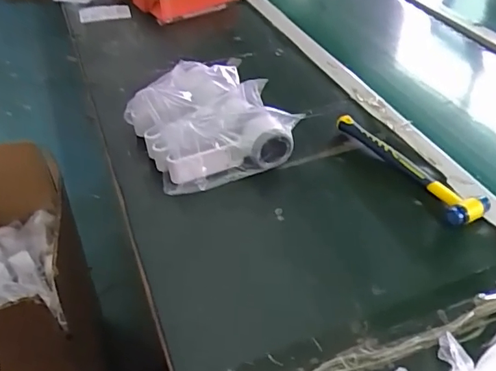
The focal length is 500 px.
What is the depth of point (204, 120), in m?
0.68
